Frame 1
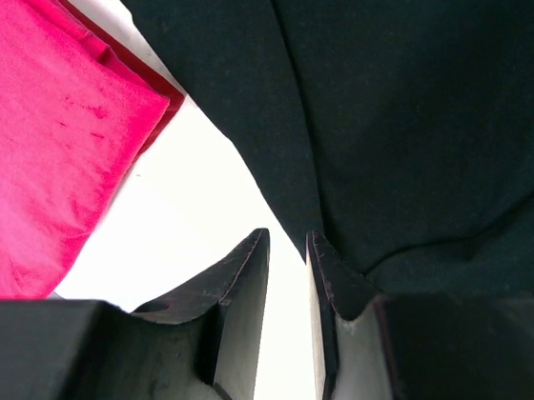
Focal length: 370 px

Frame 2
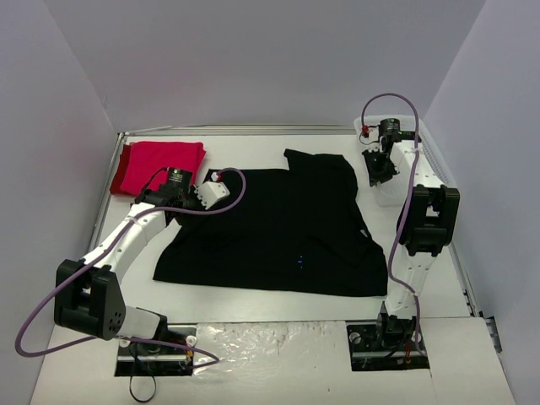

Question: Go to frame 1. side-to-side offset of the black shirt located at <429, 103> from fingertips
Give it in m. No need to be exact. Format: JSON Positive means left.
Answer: {"left_m": -0.07}

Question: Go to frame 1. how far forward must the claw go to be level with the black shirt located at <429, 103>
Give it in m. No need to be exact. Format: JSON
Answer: {"estimate_m": 0.09}

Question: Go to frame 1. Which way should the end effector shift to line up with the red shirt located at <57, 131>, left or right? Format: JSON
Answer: {"estimate": "left"}

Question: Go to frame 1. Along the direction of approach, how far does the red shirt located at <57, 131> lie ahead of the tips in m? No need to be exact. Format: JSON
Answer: {"estimate_m": 0.08}

